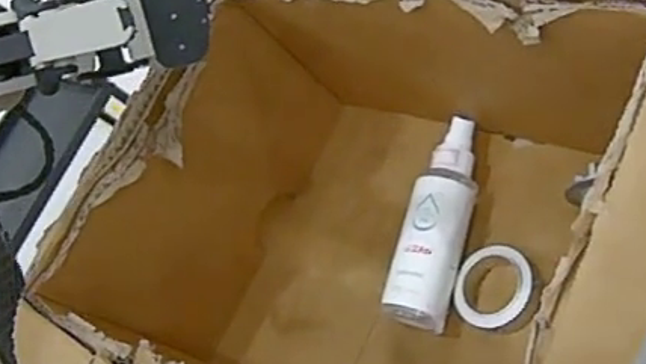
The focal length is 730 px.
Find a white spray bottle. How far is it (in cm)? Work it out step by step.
Pixel: (430, 243)
Edges: (409, 324), (468, 118)
Span in pixels = sqrt((468 - 409)**2 + (324 - 118)**2) = 214 px
Physical span ~ 13.6 cm
Depth = focal length * physical span / span in pixels = 730 * 13.6 / 214 = 46.4 cm
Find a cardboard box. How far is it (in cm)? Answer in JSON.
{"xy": [222, 249], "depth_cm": 49.6}
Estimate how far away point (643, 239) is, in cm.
23.7
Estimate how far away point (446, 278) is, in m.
0.42
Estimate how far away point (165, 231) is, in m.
0.46
